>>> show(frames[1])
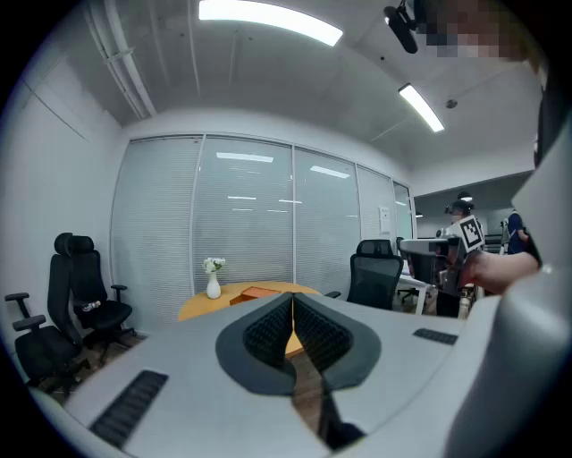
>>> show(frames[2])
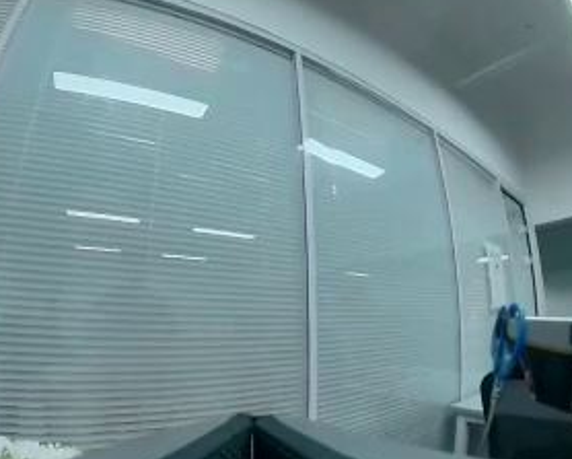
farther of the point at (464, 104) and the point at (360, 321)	the point at (464, 104)
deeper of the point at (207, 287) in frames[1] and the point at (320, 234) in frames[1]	the point at (320, 234) in frames[1]
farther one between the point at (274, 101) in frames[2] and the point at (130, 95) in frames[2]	the point at (274, 101) in frames[2]
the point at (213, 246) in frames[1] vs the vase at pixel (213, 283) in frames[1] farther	the point at (213, 246) in frames[1]
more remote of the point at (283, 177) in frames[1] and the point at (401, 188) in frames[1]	the point at (401, 188) in frames[1]
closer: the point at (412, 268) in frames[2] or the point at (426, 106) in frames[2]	the point at (412, 268) in frames[2]
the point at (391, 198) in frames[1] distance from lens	2.3 m
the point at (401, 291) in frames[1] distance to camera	2.2 m
